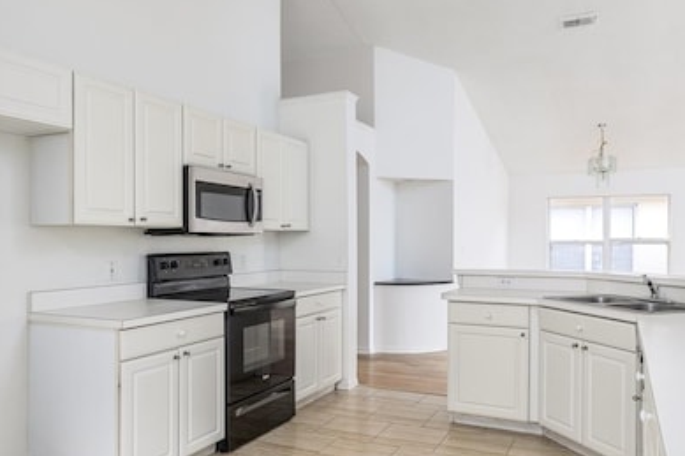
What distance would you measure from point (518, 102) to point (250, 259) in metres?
4.45

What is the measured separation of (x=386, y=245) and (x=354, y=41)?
2.35 metres

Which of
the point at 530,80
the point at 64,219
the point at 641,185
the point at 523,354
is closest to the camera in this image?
the point at 64,219

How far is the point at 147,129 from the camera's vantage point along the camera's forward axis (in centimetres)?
336

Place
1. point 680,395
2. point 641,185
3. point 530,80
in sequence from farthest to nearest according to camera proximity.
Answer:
point 641,185 > point 530,80 > point 680,395

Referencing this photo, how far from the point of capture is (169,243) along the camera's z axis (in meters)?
3.95

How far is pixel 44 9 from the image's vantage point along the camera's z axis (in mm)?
3141

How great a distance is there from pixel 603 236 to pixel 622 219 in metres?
0.39

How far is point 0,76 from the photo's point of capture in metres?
2.59

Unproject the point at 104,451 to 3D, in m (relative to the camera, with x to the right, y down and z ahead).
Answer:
(-1.13, 1.06, 2.76)

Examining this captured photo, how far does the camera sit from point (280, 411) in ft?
13.0

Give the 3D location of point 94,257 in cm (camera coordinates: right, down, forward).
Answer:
(-143, 17, 339)

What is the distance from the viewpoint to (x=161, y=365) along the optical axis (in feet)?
9.79

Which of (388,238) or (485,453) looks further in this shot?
(388,238)

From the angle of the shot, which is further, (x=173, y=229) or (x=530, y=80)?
(x=530, y=80)

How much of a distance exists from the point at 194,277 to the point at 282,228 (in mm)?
945

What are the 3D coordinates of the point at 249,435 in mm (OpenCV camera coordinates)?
(-580, 1296, 3618)

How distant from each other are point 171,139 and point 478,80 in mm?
4604

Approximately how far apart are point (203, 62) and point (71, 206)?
71.7 inches

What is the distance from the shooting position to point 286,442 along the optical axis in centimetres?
366

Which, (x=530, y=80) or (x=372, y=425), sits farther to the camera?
(x=530, y=80)

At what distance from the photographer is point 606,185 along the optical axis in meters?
8.96

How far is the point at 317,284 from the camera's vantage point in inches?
192
